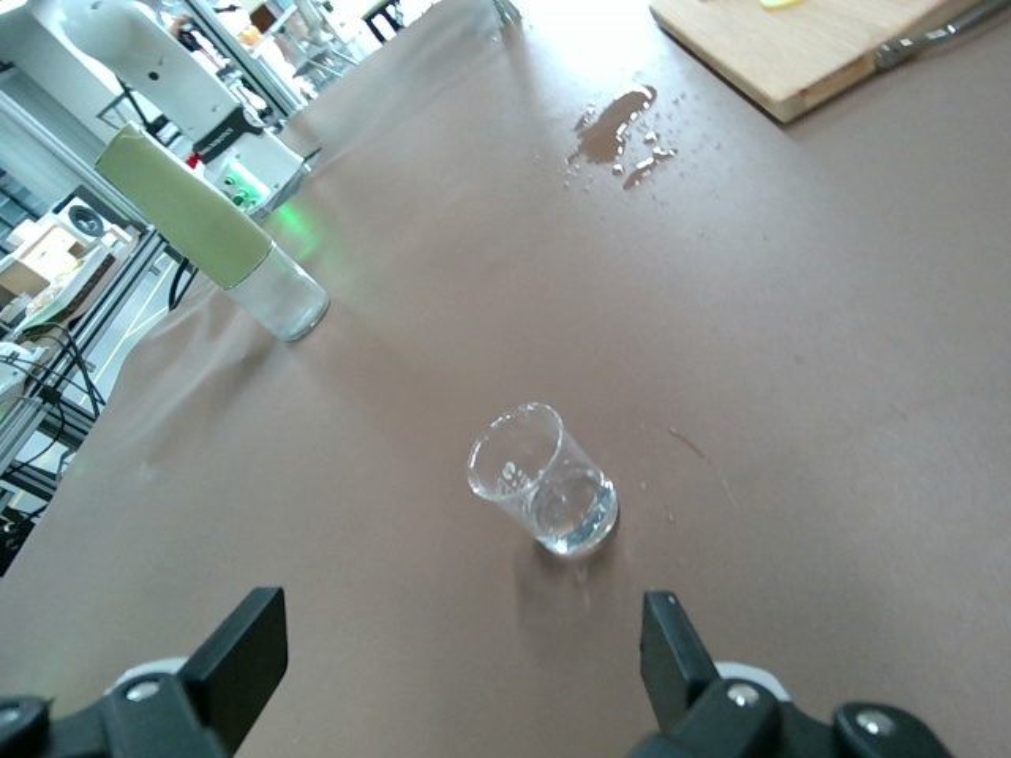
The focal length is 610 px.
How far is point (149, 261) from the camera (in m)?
1.83
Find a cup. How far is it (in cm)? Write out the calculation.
Pixel: (534, 496)
Edge pixels: (489, 428), (607, 534)
Size in pixels = sqrt((607 - 489)^2 + (534 - 428)^2) = 159 px
True size: about 7.2 cm
Distance = focal length * true size / size in pixels = 610 * 7.2 / 159 = 27.6 cm
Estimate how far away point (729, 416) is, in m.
0.29
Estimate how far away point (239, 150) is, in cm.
106.0
